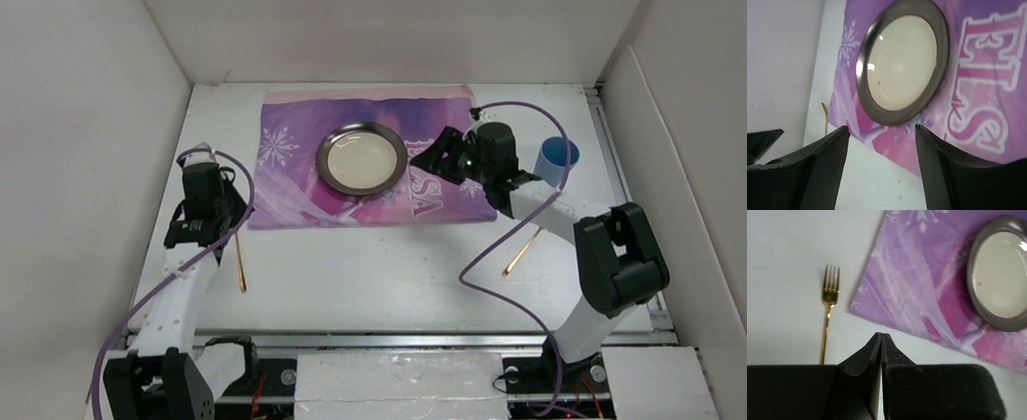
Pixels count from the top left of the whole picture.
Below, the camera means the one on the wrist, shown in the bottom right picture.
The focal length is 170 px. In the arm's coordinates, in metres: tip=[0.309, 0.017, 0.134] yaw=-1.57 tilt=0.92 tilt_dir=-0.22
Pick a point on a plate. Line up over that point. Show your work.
Plate: pixel (1003, 271)
Going straight down, the gripper lands at: (862, 327)
Error right in the image ≈ 0.286 m
Error up in the image ≈ 0.108 m
Image right, in the arm's axes = (cos(yaw), sin(yaw)) = (cos(-1.57), sin(-1.57)) = (0.001, -1.000)
Image up, in the arm's axes = (-sin(yaw), cos(yaw)) = (1.000, 0.001)
Move = error right * image right + error up * image up = 0.286 * (0.001, -1.000) + 0.108 * (1.000, 0.001) = (0.108, -0.286) m
Goal = tip + move = (0.309, 0.017) + (0.108, -0.286) = (0.417, -0.269) m
Distance to move = sqrt(0.108^2 + (-0.286)^2) = 0.306 m
Lined up before the move (within 0.02 m)? 0.306 >= 0.02, so no
